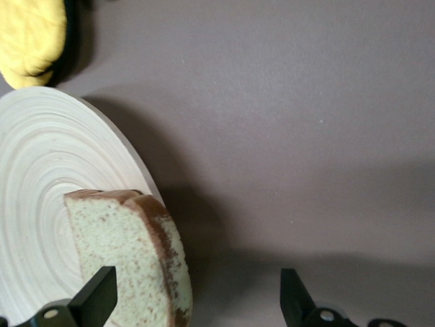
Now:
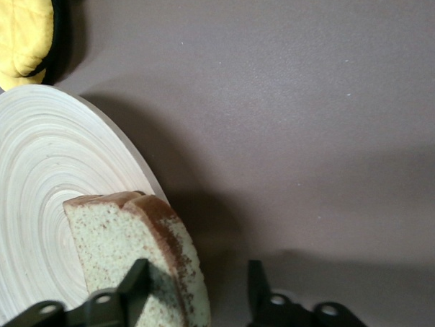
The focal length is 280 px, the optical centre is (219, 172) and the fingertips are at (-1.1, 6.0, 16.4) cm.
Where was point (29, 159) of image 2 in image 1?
[32, 152]
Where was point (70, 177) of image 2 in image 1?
[71, 172]
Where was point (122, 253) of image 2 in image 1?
[118, 243]
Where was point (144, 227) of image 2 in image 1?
[140, 222]
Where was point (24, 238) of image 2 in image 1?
[21, 225]
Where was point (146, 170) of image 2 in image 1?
[145, 172]
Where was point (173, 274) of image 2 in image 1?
[162, 264]
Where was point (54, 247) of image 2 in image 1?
[50, 235]
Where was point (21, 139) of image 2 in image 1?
[25, 134]
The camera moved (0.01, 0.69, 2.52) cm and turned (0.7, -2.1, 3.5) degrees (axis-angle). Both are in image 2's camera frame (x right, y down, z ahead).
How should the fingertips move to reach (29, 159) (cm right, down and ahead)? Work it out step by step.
In image 1: (32, 152)
Lens distortion: small
Corrected for the turn = (32, 152) rotated by (-0.7, 2.1, -3.5) degrees = (46, 167)
Shift in x = 46 - 29 = 17 px
Pixels from centre = 46 - 219 = -173 px
Depth = (focal length × move right - pixels from centre × move ahead) / shift = (280 × 0.01 - (-173) × 2.52) / 17 = (2.8 - (-435.96)) / 17 = 438.76 / 17 = 25.8 cm
Right of the camera ≈ -17.7 cm
Down from the camera ≈ -1.2 cm
Offset = (right, down, depth) - fingertips = (-17.7, -1.2, 25.8) - (-1.1, 6.0, 16.4) = (-16.6, -7.2, 9.4) cm
Between the fingers? no
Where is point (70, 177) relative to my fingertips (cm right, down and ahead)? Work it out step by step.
In image 1: (71, 172)
Lens distortion: small
Corrected for the turn = (71, 172) rotated by (-0.7, 2.1, -3.5) degrees = (84, 184)
Shift in x = 84 - 70 = 14 px
Pixels from centre = 84 - 219 = -135 px
Depth = (focal length × move right - pixels from centre × move ahead) / shift = (280 × 0.01 - (-135) × 2.52) / 14 = (2.8 - (-340.2)) / 14 = 343 / 14 = 24.5 cm
Right of the camera ≈ -13.2 cm
Down from the camera ≈ 0.5 cm
Offset = (right, down, depth) - fingertips = (-13.2, 0.5, 24.5) - (-1.1, 6.0, 16.4) = (-12.1, -5.5, 8.1) cm
Between the fingers? no
